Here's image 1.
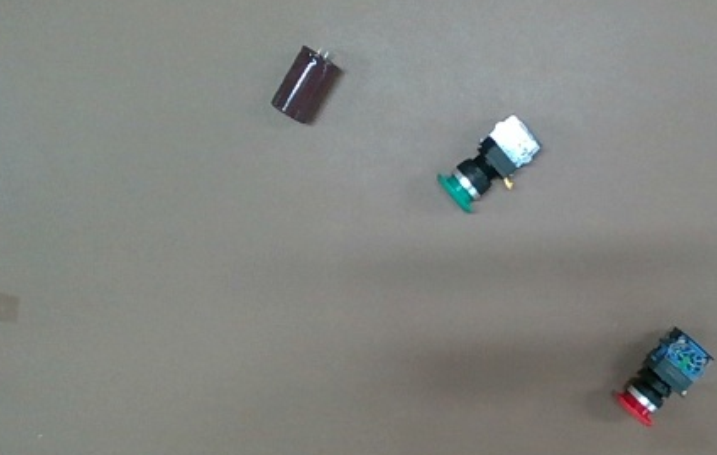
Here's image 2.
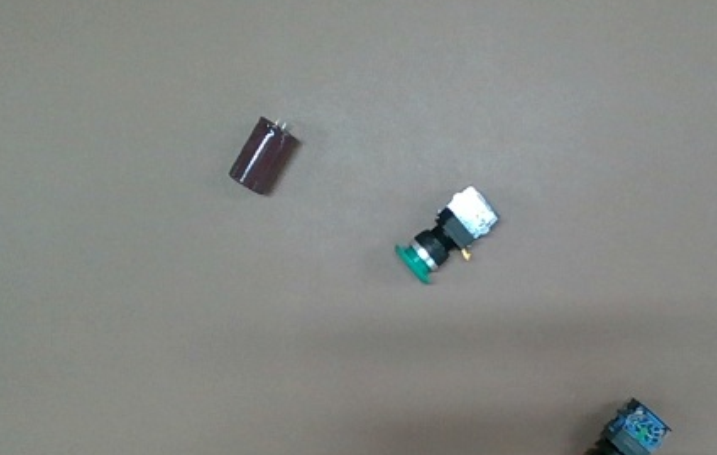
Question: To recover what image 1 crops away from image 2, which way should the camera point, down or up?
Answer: up

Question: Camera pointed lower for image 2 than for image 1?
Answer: no

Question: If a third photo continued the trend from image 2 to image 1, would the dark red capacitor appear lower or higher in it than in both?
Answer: higher

